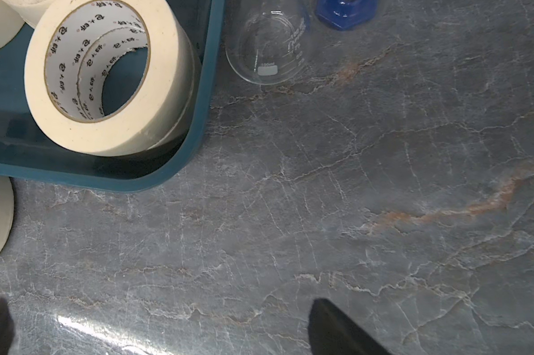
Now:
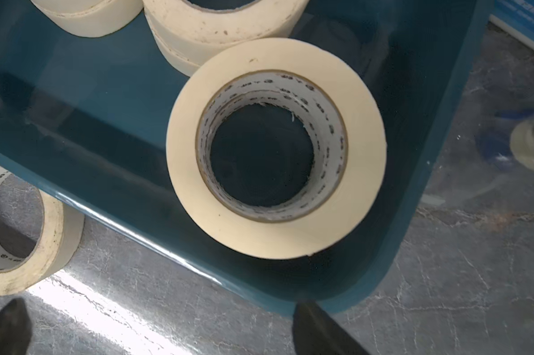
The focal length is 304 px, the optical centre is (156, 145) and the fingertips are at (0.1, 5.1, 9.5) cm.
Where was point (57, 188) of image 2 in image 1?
out of view
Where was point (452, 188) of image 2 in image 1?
[303, 61]
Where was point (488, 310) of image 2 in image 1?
[361, 154]
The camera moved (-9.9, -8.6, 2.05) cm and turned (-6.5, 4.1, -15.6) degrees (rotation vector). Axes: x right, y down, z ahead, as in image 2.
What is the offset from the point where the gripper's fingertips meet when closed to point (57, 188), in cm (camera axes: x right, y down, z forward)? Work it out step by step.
In image 1: out of view, so can't triangulate
Depth ≈ 19.8 cm
Right of the camera ≈ -6.4 cm
Down from the camera ≈ 2.6 cm
Offset = (right, down, depth) - fingertips = (-6.4, 2.6, 19.8) - (0.1, 5.1, 9.5) = (-6.5, -2.5, 10.3) cm
If I closed now, would that point be between the fingertips? no
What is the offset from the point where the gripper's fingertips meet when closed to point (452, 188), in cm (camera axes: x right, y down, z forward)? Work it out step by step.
In image 1: (303, 61)
Lens distortion: small
Corrected for the turn = (303, 61) rotated by (6.5, -4.1, 15.6) degrees = (303, 67)
Shift in x = 303 - 452 = -149 px
Pixels from centre = 303 - 156 = 147 px
Depth = (focal length × move right - pixels from centre × move ahead) / shift = (304 × (-9.9) - 147 × 2.05) / (-149) = (-3009.6 - 301.35) / (-149) = -3310.95 / (-149) = 22.2 cm
Right of the camera ≈ 21.7 cm
Down from the camera ≈ 3.0 cm
Offset = (right, down, depth) - fingertips = (21.7, 3.0, 22.2) - (0.1, 5.1, 9.5) = (21.6, -2.1, 12.7) cm
If I closed now, would that point be between the fingertips? no
